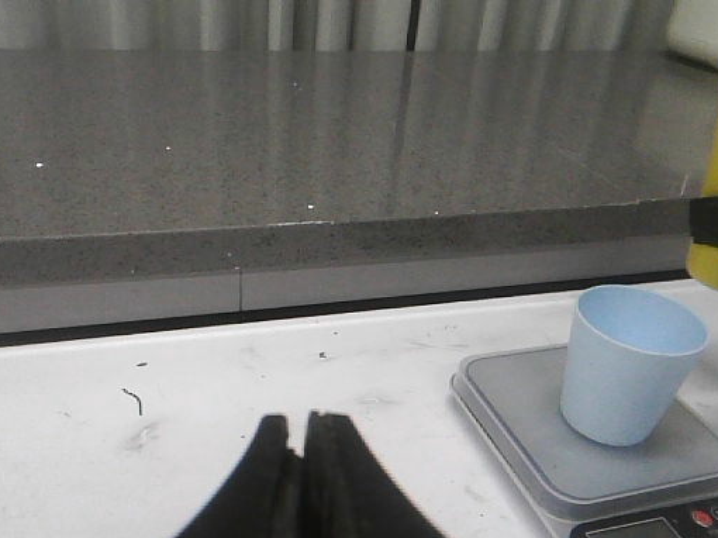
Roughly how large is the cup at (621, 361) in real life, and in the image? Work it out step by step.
Real size ≈ 10.1 cm
Edge pixels: (585, 436), (656, 293)
Size in the image = √((656 − 585)² + (436 − 293)²) = 160 px
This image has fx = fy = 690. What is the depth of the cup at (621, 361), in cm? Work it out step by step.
Distance from the camera = focal length × real size / size in the image = 690 × 10.1 / 160 = 43.6 cm
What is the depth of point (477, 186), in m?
0.660
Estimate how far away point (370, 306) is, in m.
0.641
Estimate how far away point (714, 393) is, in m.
0.558
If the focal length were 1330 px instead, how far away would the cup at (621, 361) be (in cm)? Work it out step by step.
Distance from the camera = focal length × real size / size in the image = 1330 × 10.1 / 160 = 84.0 cm
